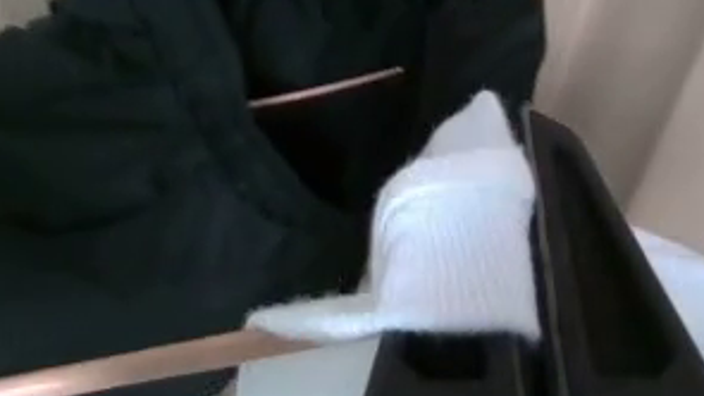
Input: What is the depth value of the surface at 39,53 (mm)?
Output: 465 mm from the camera.
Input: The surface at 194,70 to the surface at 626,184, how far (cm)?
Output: That's roughly 49.0 cm.
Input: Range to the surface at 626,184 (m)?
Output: 0.766 m, roughly.
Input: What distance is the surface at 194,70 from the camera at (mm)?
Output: Depth: 449 mm.
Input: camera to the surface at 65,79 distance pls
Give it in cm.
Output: It's roughly 46.3 cm from the lens.
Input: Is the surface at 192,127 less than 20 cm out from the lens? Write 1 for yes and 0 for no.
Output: 0
